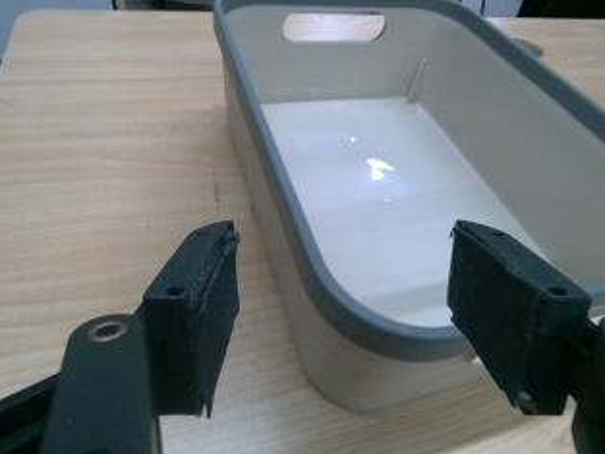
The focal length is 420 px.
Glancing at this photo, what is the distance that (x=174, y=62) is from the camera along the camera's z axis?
379 millimetres

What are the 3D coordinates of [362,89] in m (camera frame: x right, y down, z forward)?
(0.052, -0.119, 0.363)

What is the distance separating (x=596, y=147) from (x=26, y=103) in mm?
383

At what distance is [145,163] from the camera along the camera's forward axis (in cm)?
28.6

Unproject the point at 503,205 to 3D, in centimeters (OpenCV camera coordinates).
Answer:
(14.3, -1.5, 29.9)

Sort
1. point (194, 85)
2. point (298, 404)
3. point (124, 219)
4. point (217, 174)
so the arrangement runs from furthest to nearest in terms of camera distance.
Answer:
point (194, 85) > point (217, 174) > point (124, 219) > point (298, 404)

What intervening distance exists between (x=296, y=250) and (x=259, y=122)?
0.065m

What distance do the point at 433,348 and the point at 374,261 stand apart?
0.132m

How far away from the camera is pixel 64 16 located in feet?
1.349

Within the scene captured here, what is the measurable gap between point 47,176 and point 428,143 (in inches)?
10.91

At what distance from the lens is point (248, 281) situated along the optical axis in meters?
0.234

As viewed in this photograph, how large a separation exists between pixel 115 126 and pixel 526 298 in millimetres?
306

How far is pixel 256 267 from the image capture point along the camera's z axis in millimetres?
240

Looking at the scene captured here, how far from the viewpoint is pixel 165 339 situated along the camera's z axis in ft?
0.232

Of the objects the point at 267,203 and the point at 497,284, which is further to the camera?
the point at 267,203

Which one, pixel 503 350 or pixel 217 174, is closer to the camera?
pixel 503 350

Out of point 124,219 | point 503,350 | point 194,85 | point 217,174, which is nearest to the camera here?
point 503,350

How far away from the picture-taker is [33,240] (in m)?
0.232

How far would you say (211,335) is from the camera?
80 millimetres

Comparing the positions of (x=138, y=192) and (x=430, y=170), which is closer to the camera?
(x=138, y=192)

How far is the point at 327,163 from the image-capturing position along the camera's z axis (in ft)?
1.011

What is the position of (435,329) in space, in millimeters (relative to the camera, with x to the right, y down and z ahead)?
(38, 29, 120)

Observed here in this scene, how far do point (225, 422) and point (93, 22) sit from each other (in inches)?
15.97
